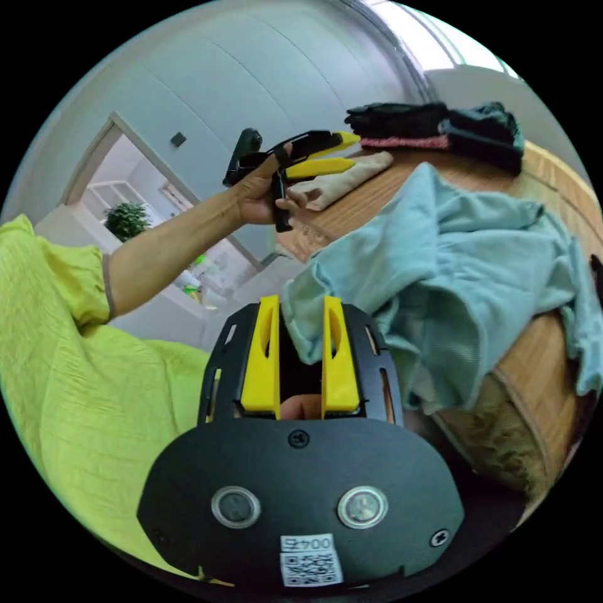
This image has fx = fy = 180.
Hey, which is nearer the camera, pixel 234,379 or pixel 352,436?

Pixel 352,436.

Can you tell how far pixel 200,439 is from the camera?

4.2 centimetres.

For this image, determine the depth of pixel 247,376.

6.8 centimetres.

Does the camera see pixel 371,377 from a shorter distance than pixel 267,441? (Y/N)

N.

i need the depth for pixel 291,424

4.9 centimetres.

